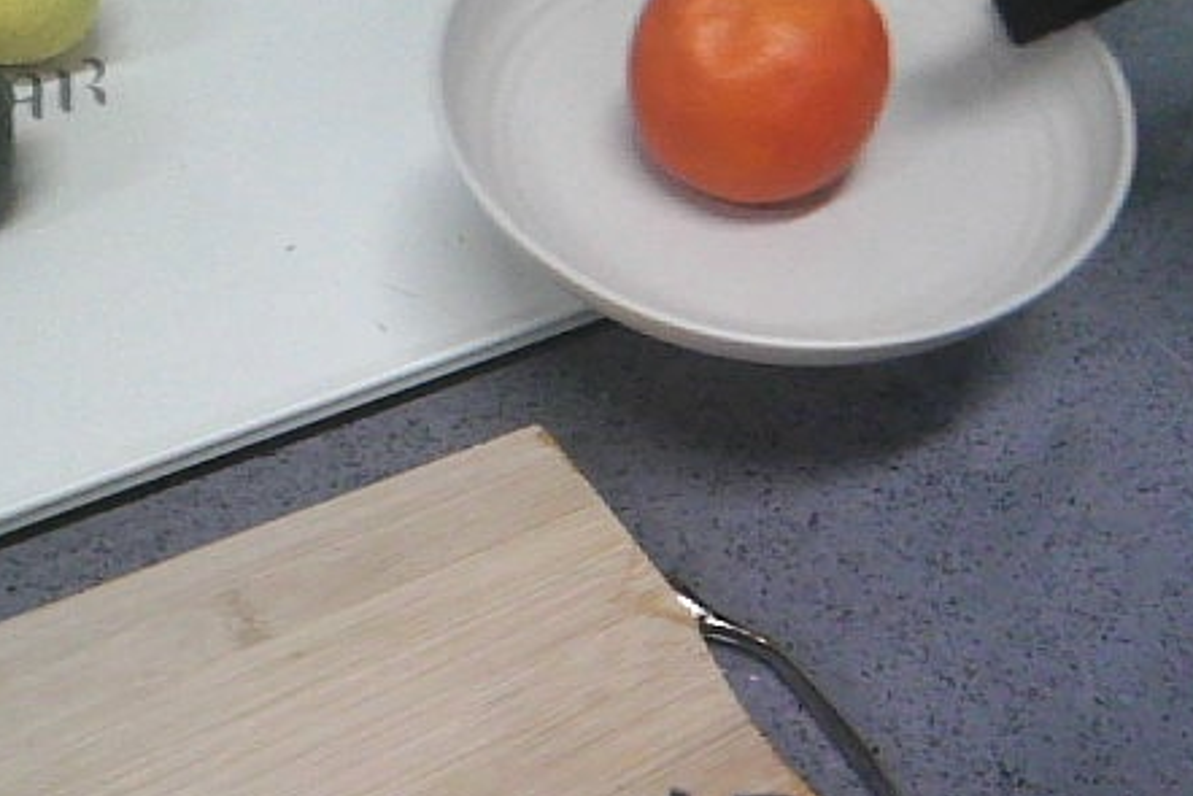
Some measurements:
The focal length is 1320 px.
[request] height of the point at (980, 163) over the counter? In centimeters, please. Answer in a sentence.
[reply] Measured up from the counter, the point at (980, 163) is at 7 cm.
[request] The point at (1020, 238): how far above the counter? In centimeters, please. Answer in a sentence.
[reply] The point at (1020, 238) is 7 cm above the counter.
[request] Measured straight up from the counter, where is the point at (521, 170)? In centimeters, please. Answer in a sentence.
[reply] Relative to the counter, the height of the point at (521, 170) is 6 cm.
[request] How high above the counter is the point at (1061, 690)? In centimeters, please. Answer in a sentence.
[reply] Measured up from the counter, the point at (1061, 690) is at 0 cm.
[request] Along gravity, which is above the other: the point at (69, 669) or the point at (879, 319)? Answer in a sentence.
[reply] Of the point at (69, 669) and the point at (879, 319), the point at (879, 319) is higher.
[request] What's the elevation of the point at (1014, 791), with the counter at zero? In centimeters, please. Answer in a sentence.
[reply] Relative to the counter, the height of the point at (1014, 791) is 0 cm.
